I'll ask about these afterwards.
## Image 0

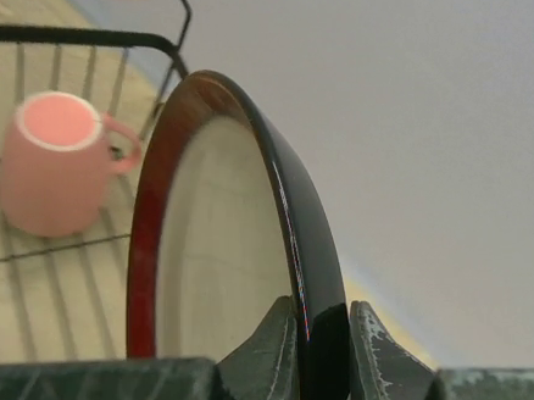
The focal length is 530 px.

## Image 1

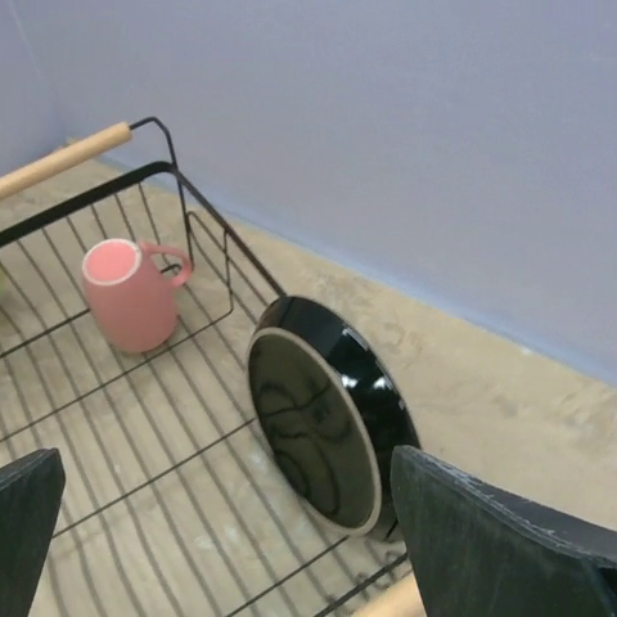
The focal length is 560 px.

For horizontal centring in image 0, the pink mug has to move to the right.
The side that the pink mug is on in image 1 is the left.
